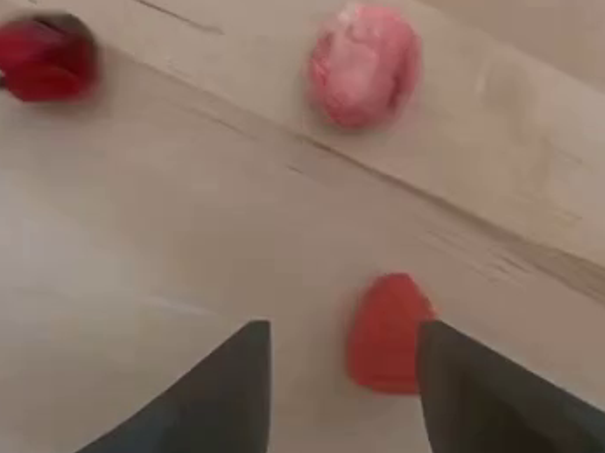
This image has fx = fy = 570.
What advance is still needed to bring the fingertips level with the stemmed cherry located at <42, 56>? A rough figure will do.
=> Approximately 4 centimetres.
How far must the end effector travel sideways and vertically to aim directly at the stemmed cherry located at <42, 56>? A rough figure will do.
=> 7 centimetres to the left and 5 centimetres up.
